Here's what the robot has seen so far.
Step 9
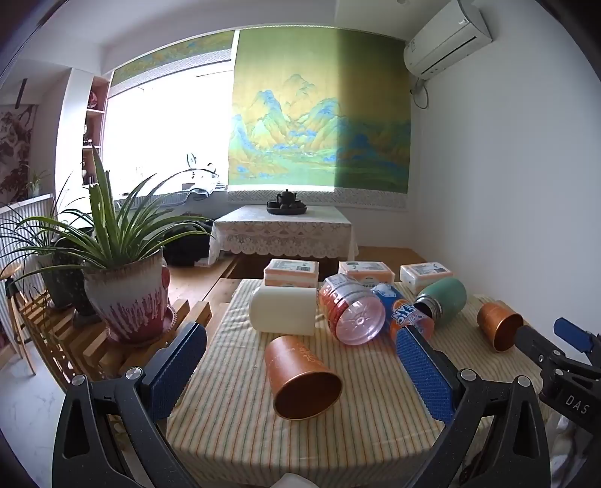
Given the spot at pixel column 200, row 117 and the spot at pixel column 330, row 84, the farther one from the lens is the spot at pixel column 200, row 117.
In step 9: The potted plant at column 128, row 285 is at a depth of 251 millimeters.
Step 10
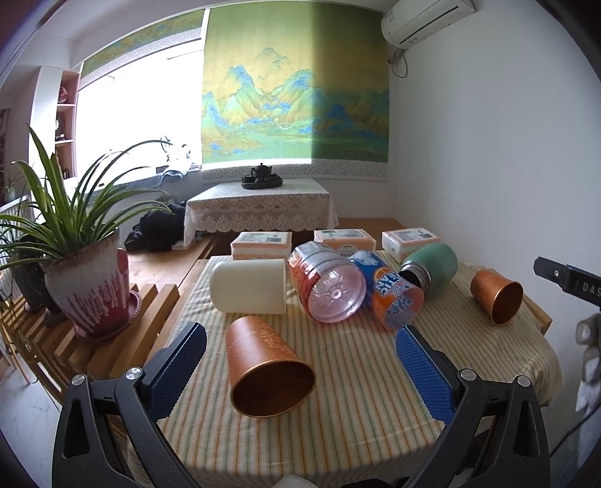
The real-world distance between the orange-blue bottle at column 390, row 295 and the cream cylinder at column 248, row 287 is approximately 171 millimeters.
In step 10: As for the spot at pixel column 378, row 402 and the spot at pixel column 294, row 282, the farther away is the spot at pixel column 294, row 282.
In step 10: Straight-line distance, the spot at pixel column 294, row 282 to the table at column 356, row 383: 155 millimeters.
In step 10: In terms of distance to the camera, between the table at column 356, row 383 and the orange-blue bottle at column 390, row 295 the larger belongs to the orange-blue bottle.
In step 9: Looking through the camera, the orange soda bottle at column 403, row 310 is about 310 millimeters away.
